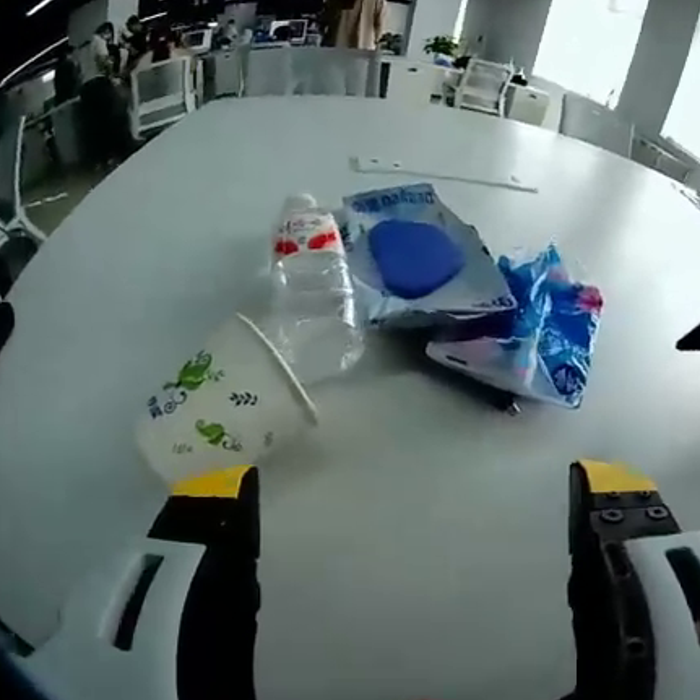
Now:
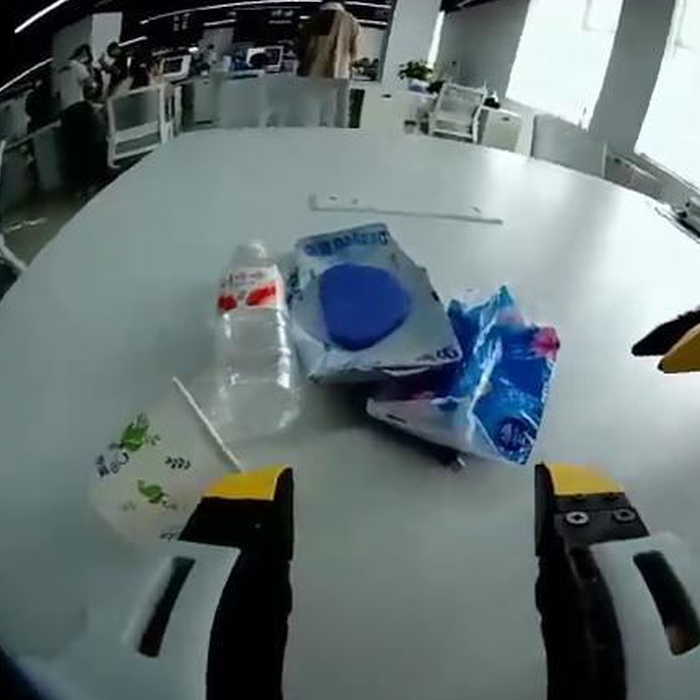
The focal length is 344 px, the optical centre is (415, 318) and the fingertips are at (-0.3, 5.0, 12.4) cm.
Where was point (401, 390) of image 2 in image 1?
[461, 334]
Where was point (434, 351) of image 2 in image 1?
[489, 300]
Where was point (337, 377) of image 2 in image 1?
[399, 320]
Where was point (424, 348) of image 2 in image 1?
[480, 297]
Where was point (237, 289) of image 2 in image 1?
[296, 235]
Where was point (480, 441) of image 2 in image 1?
[540, 381]
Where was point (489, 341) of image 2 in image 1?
[541, 294]
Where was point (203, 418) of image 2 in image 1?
[274, 350]
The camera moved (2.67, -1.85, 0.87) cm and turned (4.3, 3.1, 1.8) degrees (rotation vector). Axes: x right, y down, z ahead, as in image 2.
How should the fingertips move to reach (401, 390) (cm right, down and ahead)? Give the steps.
In image 1: (461, 334)
Lens distortion: small
With the camera's turn undone = (461, 334) rotated by (-4.3, -3.1, -1.8) degrees = (443, 359)
Shift in x = 443 - 401 = 42 px
Pixels from centre = 443 - 415 = 28 px
Depth = (focal length · move right - pixels from centre · move ahead) / shift = (344 · 2.67 - 28 · 0.87) / 42 = (918.48 - 24.36) / 42 = 894.12 / 42 = 21.3 cm
Right of the camera ≈ -0.8 cm
Down from the camera ≈ 4.6 cm
Offset = (right, down, depth) - fingertips = (-0.8, 4.6, 21.3) - (-0.3, 5.0, 12.4) = (-0.5, -0.4, 8.9) cm
Between the fingers? no
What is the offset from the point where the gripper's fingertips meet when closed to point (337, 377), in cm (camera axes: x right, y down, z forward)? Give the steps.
In image 1: (399, 320)
Lens distortion: small
With the camera's turn undone = (399, 320) rotated by (-4.3, -3.1, -1.8) degrees = (381, 347)
Shift in x = 381 - 337 = 44 px
Pixels from centre = 381 - 415 = -34 px
Depth = (focal length · move right - pixels from centre · move ahead) / shift = (344 · 2.67 - (-34) · 0.87) / 44 = (918.48 - (-29.58)) / 44 = 948.06 / 44 = 21.5 cm
Right of the camera ≈ -5.0 cm
Down from the camera ≈ 3.8 cm
Offset = (right, down, depth) - fingertips = (-5.0, 3.8, 21.5) - (-0.3, 5.0, 12.4) = (-4.7, -1.2, 9.1) cm
Between the fingers? no
